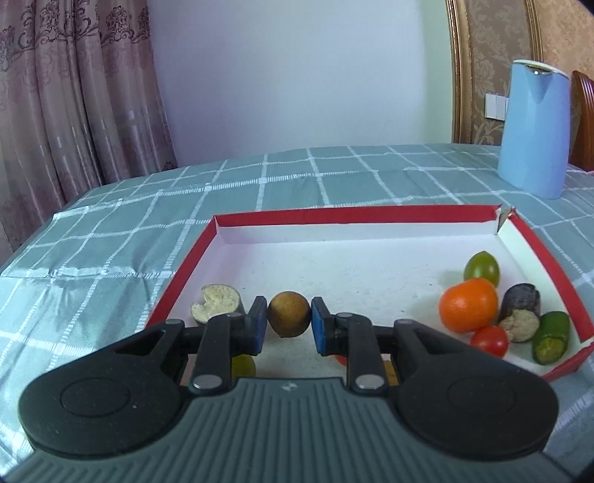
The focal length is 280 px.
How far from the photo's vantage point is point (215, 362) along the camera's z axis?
68 millimetres

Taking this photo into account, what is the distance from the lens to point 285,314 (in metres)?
0.123

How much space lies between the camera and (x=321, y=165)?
0.478 metres

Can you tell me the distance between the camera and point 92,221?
0.395m

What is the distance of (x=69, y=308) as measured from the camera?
216 mm

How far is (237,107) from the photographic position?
41.01 inches

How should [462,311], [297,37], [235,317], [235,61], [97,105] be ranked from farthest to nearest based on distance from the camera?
[235,61] → [297,37] → [97,105] → [462,311] → [235,317]

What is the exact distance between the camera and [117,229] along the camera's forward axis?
35.3 centimetres

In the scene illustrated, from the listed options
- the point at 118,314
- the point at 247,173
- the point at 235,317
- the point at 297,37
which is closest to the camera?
the point at 235,317

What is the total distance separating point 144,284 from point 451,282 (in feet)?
0.928

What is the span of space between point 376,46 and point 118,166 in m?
1.038

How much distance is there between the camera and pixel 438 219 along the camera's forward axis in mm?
250

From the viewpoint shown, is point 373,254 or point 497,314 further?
point 373,254

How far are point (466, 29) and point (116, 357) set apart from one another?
1088mm

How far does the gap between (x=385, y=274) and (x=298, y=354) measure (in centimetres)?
10.4

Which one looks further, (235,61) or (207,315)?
(235,61)

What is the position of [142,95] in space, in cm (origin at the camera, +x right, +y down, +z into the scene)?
(-65.5, -62.9, 99.7)

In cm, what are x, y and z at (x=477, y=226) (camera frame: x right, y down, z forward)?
(20.1, -1.0, 24.6)

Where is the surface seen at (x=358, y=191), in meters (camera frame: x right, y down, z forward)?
(0.097, -0.062, 0.374)

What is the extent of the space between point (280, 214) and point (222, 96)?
974 mm

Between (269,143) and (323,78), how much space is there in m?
0.349

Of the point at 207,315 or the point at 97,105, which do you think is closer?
the point at 207,315

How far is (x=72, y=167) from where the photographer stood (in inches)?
25.78
